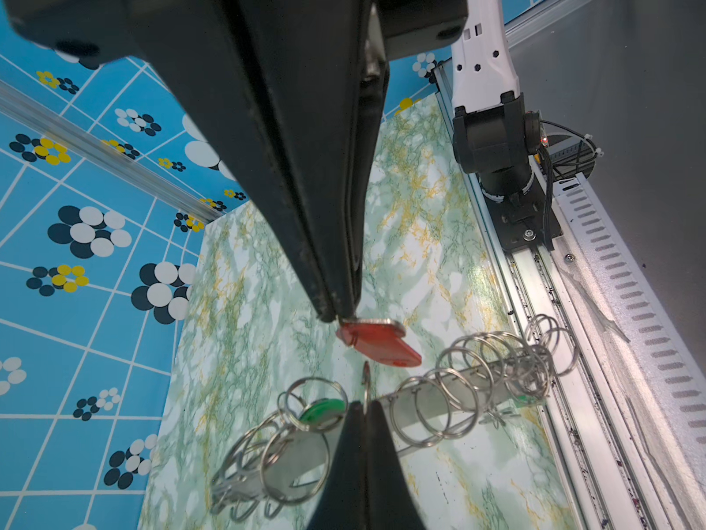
Operator: Determine whether point (438, 148) or point (297, 76) is closer to the camera.
Robot: Point (297, 76).
Operator: Determine whether point (643, 193) or point (69, 297) is closer to the camera.
Robot: Point (643, 193).
Operator: Determine whether point (662, 255) or point (20, 490) is closer to the camera.
Robot: Point (662, 255).
